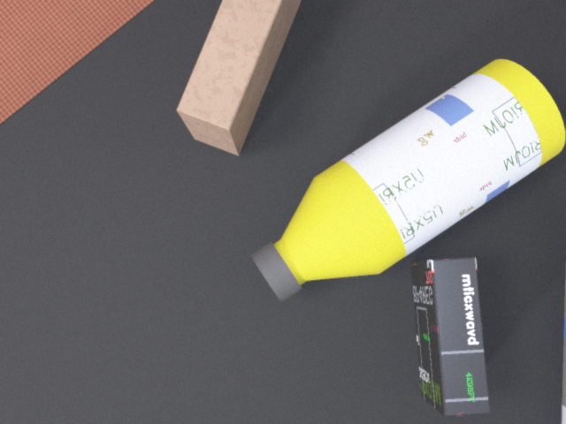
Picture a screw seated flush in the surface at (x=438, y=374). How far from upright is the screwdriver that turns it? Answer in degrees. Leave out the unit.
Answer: 88
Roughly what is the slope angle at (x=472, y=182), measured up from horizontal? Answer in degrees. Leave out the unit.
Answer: 34
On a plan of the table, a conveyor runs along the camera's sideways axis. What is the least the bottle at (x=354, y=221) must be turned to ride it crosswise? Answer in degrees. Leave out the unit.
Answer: 58
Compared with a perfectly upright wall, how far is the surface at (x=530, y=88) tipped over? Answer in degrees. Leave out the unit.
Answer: 79
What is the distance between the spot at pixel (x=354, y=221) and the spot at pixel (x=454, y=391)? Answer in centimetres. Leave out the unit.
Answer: 10
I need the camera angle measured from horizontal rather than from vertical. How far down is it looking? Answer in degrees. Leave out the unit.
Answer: 83
